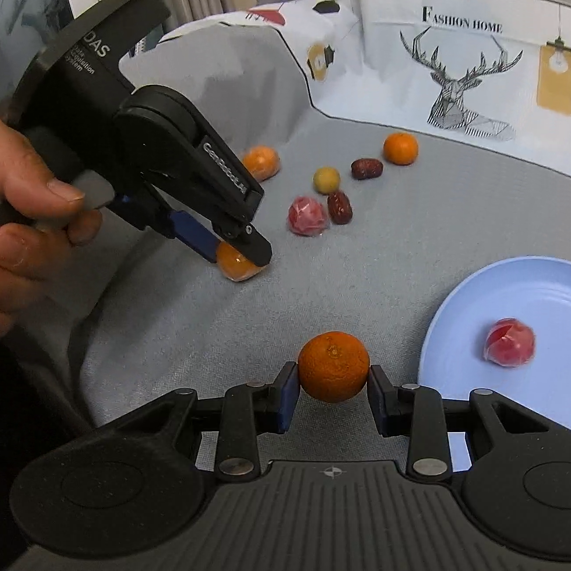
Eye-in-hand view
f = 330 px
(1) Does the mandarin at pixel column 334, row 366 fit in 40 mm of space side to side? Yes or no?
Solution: yes
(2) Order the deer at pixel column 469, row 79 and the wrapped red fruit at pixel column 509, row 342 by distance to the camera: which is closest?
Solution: the wrapped red fruit
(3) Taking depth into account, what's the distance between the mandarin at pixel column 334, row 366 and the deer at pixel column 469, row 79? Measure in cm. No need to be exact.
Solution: 47 cm
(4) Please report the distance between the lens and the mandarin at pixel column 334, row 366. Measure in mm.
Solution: 131 mm
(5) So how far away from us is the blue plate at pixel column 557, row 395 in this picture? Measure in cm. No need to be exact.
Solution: 17 cm
